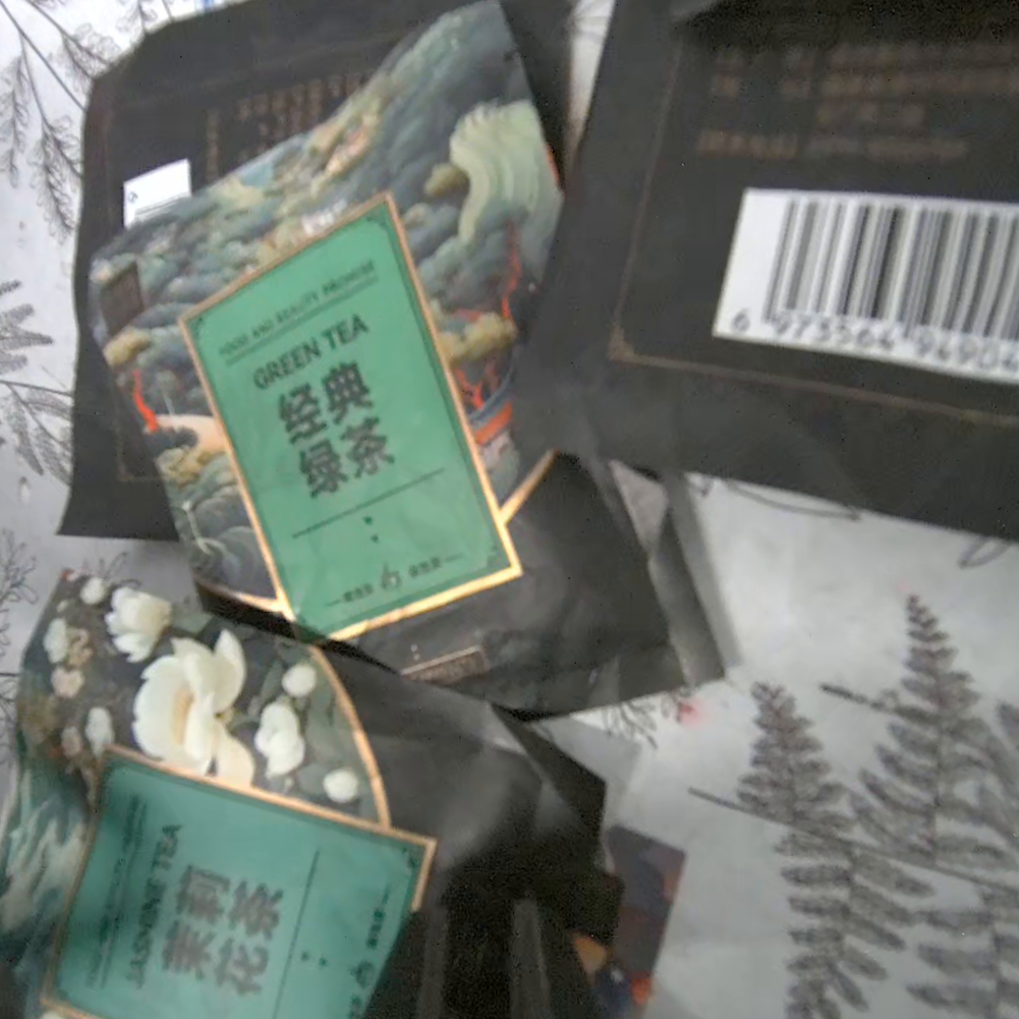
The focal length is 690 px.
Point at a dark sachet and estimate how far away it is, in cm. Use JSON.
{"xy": [531, 613], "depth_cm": 9.2}
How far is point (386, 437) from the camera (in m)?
0.095
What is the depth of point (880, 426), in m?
0.072
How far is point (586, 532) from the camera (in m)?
0.089
